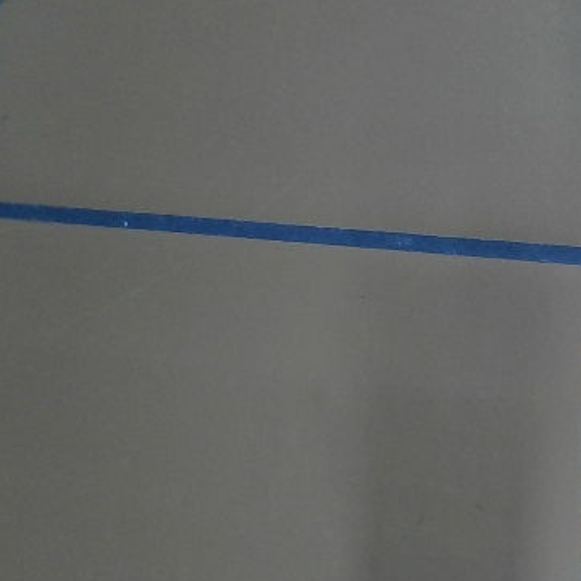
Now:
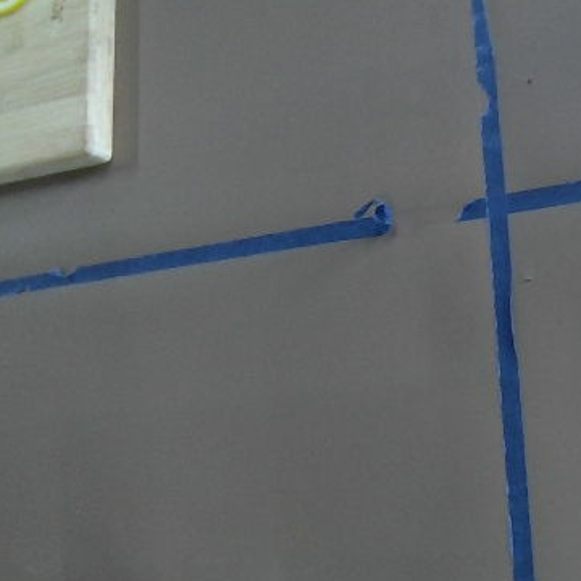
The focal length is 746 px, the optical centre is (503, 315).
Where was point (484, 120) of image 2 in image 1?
out of view
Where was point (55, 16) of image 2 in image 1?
out of view
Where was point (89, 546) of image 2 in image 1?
out of view
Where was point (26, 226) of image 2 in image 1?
out of view
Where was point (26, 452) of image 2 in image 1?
out of view
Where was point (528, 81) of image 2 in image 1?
[2, 117]
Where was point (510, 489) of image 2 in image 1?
out of view
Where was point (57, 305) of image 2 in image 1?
out of view
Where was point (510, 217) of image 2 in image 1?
out of view
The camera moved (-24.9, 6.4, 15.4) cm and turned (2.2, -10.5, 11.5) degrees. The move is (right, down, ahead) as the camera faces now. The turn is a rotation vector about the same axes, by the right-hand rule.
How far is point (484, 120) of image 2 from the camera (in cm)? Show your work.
In image 1: out of view, so can't triangulate
Estimated depth ≈ 36.3 cm
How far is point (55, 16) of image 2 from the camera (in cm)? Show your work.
In image 1: out of view, so can't triangulate
Estimated depth ≈ 43.9 cm
